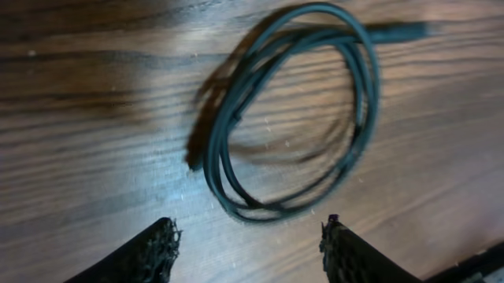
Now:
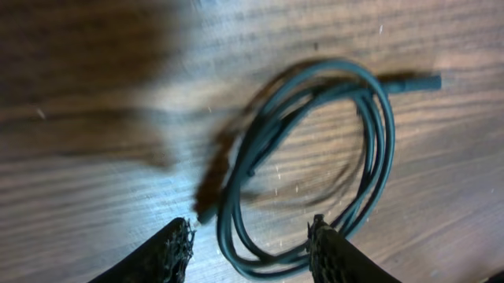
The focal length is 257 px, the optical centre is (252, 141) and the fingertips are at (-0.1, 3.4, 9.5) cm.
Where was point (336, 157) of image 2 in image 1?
[326, 112]
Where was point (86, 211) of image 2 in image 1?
[81, 157]
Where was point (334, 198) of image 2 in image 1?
[325, 156]
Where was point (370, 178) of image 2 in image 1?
[360, 133]
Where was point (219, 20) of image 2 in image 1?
out of view
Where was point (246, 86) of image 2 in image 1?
[231, 32]
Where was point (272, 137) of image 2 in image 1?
[255, 81]
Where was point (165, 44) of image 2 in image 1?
out of view
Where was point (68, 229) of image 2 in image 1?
[65, 174]
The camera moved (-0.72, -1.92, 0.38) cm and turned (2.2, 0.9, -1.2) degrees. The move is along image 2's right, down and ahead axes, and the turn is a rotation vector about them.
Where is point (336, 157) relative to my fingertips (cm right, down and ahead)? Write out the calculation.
Match in image 1: (326, 112)
Lens distortion: small
Corrected for the turn = (326, 112) rotated by (-2.2, -0.9, 1.2) degrees = (322, 124)
Parallax in y = 124 - 157 = -33 px
Pixels from centre = 124 - 141 = -17 px
Depth = (focal length * move down - pixels from centre * move ahead) / parallax = (257 * (-1.92) - (-17) * 0.38) / (-33) = (-493.44 - (-6.46)) / (-33) = -486.98 / (-33) = 14.8 cm
Right of the camera = (x - centre x) * depth / focal length = (336 - 252) * 14.8 / 257 = 4.8 cm
Down from the camera = (y - centre y) * depth / focal length = (157 - 141) * 14.8 / 257 = 0.9 cm
From the fingertips = (right, down, depth) - fingertips = (4.8, 0.9, 14.8) - (-0.1, 3.4, 9.5) = (4.9, -2.5, 5.3) cm
Is that point where the fingertips would close? no
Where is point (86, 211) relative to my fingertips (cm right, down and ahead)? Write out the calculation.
Match in image 1: (81, 157)
Lens distortion: small
Corrected for the turn = (81, 157) rotated by (-2.2, -0.9, 1.2) degrees = (74, 163)
Parallax in y = 163 - 211 = -48 px
Pixels from centre = 163 - 141 = 22 px
Depth = (focal length * move down - pixels from centre * move ahead) / parallax = (257 * (-1.92) - 22 * 0.38) / (-48) = (-493.44 - 8.36) / (-48) = -501.8 / (-48) = 10.5 cm
Right of the camera = (x - centre x) * depth / focal length = (86 - 252) * 10.5 / 257 = -6.8 cm
Down from the camera = (y - centre y) * depth / focal length = (211 - 141) * 10.5 / 257 = 2.9 cm
From the fingertips = (right, down, depth) - fingertips = (-6.8, 2.9, 10.5) - (-0.1, 3.4, 9.5) = (-6.7, -0.5, 1.0) cm
Is that point where the fingertips would close? no
